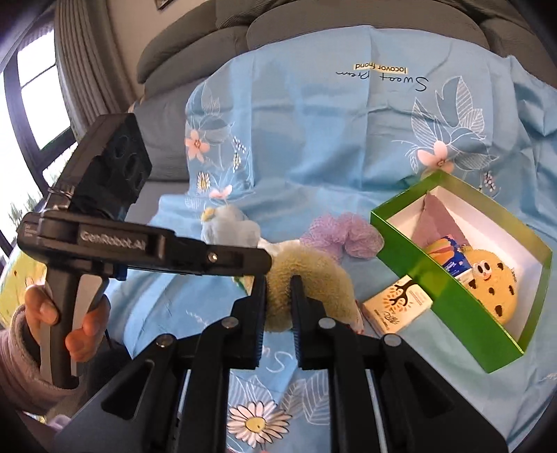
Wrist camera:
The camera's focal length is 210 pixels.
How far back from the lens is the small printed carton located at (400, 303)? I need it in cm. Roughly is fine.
Around 20 cm.
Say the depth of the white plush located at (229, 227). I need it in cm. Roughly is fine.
Around 30 cm.
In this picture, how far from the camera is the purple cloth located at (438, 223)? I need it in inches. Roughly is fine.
Around 11 in.
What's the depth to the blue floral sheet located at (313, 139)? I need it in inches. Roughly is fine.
Around 16 in.
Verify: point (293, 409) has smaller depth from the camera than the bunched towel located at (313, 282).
No.
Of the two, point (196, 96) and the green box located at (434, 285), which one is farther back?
Point (196, 96).
